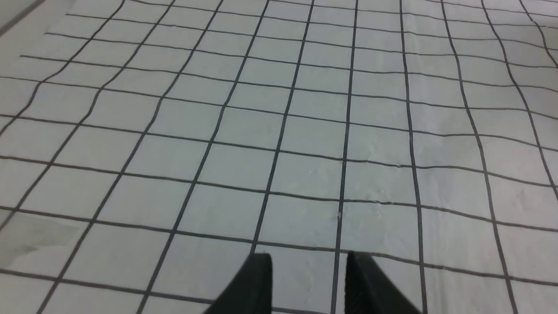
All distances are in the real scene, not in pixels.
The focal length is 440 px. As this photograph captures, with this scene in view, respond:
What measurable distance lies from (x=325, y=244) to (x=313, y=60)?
0.682 feet

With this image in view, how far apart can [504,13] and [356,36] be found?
0.189m

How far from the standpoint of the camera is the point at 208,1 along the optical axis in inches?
19.38

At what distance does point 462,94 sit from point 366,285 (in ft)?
1.074

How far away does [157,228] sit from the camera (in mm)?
265

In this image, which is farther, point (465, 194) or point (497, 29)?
point (497, 29)

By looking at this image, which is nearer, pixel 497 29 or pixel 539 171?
pixel 539 171

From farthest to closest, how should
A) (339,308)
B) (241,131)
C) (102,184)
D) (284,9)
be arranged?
(284,9), (241,131), (102,184), (339,308)

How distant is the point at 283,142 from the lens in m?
0.326

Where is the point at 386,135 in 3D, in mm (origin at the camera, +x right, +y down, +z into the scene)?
(81, -17, 336)

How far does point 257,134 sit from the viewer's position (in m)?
0.332

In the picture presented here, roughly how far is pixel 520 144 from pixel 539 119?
0.044 meters

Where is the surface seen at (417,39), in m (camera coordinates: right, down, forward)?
(0.140, -0.118, 0.448)

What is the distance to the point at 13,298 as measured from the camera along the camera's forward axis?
23.1 centimetres

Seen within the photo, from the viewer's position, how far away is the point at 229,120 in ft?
1.124

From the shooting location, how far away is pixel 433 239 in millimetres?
265

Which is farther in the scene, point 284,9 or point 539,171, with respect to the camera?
point 284,9

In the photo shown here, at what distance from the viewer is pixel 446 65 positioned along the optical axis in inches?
16.31

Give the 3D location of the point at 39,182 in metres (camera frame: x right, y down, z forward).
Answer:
(-0.153, 0.016, 0.290)

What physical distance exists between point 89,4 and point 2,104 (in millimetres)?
175

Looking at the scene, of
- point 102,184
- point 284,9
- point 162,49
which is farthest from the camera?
point 284,9

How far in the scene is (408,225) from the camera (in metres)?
0.273

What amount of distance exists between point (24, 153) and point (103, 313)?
0.144 meters
